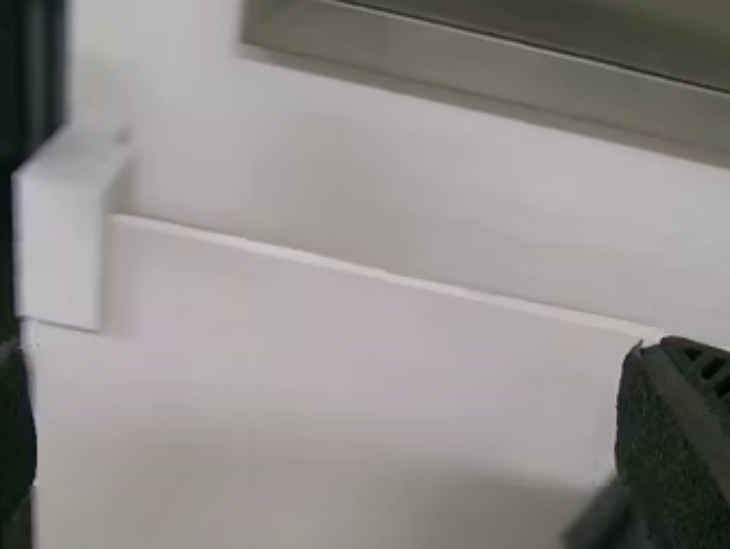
The spot at pixel (168,484) lies at roughly 38.7 centimetres from the camera.
Measured from the camera, the spot at pixel (140,25) is 44.8 centimetres away.
The camera's distance to the spot at pixel (478,153) comes out to 46.8 centimetres.
The z-distance from the camera to the spot at pixel (125,441) is 37.4 centimetres.
Measured point to point, the spot at pixel (188,449) and the spot at pixel (317,168) are 17.9 centimetres apart.
The distance from the camera to the spot at pixel (57,31) is 31.4 centimetres.
A straight line from the spot at pixel (140,25) to the spot at pixel (478,153) would be 18.9 centimetres long.
